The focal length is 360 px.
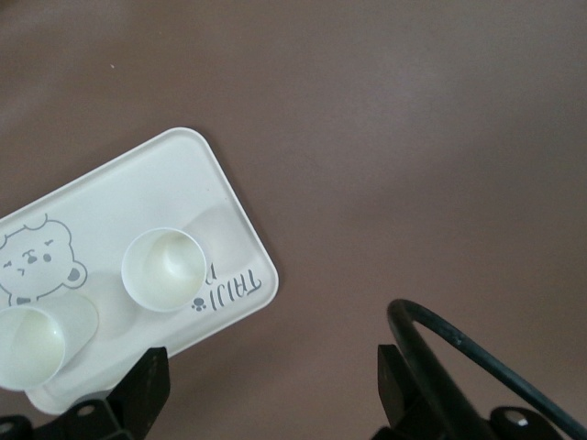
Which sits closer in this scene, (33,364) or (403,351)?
(403,351)

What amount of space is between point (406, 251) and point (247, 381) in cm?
23.8

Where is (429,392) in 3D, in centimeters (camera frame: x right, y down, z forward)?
(3.6, 4.6, 9.4)

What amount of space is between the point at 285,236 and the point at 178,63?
0.227 metres

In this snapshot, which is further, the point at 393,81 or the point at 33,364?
the point at 393,81

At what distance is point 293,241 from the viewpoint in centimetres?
40.5

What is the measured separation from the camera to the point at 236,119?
0.398 meters

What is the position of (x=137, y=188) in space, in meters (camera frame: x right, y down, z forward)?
(-0.177, -0.037, 0.394)

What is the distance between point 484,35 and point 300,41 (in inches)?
8.38

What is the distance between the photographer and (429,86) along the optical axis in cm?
40.4

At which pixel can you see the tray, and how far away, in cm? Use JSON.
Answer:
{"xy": [138, 197], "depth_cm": 39.4}

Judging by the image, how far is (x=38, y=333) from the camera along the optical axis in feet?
1.106

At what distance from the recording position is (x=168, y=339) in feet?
1.311

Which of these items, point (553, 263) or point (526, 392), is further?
point (553, 263)

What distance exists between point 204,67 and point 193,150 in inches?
3.71

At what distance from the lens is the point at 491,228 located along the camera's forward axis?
0.412 m

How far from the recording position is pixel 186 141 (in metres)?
0.392

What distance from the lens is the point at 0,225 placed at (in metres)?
0.389
